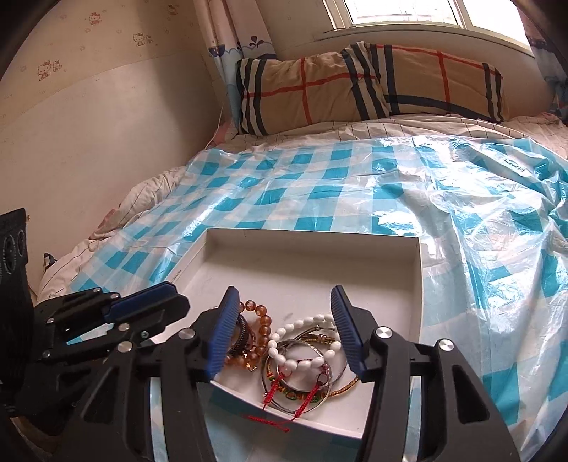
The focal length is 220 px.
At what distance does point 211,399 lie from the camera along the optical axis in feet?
0.50

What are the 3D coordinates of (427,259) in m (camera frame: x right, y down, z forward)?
(0.154, 0.023, 0.200)

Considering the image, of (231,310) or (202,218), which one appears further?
(202,218)

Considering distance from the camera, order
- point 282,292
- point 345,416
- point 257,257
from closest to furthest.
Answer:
point 345,416, point 282,292, point 257,257

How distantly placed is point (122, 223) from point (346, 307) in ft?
2.35

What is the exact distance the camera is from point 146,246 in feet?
1.31

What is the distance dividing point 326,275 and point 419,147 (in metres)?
0.44

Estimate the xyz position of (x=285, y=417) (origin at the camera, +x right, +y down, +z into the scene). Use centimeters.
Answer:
(0.0, 11.9, 11.0)

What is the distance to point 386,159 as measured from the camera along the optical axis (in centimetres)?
43.4

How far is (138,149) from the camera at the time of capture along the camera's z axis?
735 millimetres

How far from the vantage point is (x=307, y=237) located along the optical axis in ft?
0.82

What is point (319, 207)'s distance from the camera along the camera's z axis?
1.147 feet

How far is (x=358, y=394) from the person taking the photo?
5.23 inches

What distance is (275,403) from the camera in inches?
5.64

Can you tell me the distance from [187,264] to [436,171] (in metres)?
0.46

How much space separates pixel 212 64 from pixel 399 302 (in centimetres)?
142.8

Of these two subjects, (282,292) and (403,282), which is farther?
(282,292)

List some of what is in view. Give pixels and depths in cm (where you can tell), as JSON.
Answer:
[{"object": "blue-and-white checked plastic sheet", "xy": [355, 185], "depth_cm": 38.5}, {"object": "red cord", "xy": [276, 424]}, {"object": "white shallow box", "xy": [359, 249], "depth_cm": 22.5}, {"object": "white bead bracelet", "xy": [298, 363]}, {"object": "amber bead bracelet", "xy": [263, 316]}]
